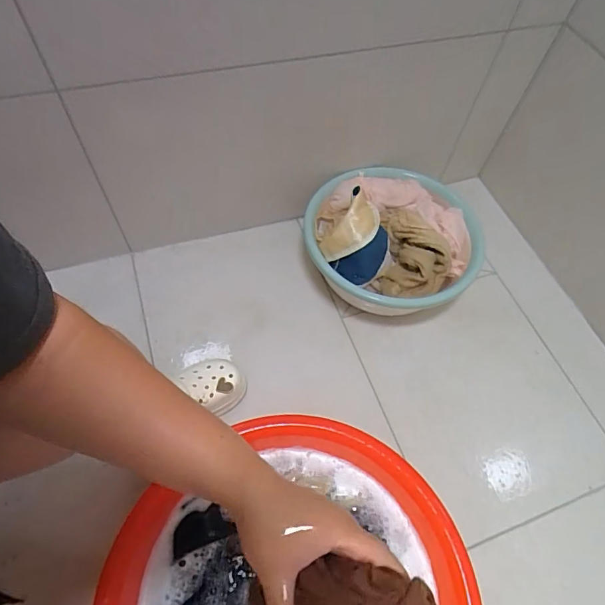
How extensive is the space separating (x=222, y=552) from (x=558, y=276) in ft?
3.055

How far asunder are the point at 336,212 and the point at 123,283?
528 mm

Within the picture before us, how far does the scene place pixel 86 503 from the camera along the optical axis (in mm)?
754

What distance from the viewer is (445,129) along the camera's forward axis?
1133mm

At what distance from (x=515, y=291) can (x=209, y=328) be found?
747 mm

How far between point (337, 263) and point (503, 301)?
0.449 m

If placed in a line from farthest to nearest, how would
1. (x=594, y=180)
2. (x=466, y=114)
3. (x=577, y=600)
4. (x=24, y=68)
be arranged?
(x=466, y=114), (x=594, y=180), (x=577, y=600), (x=24, y=68)

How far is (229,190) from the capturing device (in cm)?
106.2

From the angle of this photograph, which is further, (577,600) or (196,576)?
(577,600)

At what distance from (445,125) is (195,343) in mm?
849

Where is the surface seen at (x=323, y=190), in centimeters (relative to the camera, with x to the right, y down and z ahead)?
(4.6, -25.0, 95.7)

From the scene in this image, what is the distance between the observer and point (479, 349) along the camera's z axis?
97.8 centimetres

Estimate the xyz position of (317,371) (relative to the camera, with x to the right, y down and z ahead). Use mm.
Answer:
(33, 155, 957)

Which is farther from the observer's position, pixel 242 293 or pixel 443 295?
pixel 242 293

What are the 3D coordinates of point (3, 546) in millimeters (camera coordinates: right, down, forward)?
(-499, 407, 713)

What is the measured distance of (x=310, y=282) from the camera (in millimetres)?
1027

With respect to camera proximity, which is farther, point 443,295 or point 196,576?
point 443,295

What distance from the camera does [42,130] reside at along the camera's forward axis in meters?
0.749

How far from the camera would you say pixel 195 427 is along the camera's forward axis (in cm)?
32.0

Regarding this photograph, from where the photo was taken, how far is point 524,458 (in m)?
0.857

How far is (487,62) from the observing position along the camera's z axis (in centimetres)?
101.7

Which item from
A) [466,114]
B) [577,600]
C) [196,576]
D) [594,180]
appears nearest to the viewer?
[196,576]

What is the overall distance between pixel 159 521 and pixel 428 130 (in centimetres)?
105.9
